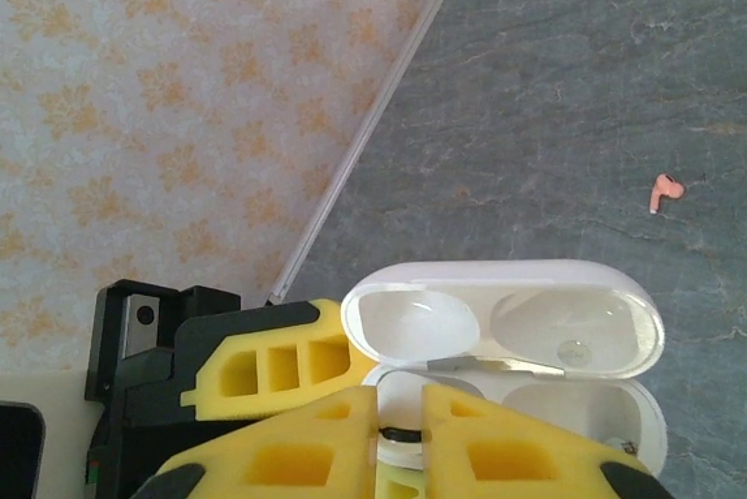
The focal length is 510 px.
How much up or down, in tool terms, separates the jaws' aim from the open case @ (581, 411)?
4mm down.
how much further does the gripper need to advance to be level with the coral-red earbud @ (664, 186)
307mm.
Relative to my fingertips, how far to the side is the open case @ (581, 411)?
35mm to the right.
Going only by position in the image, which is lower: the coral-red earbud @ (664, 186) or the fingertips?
The fingertips.
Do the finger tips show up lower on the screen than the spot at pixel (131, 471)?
No.
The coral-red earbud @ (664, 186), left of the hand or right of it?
Right.
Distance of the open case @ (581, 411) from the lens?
97mm.
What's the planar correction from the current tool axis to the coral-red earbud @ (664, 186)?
213mm to the right, 84mm down.
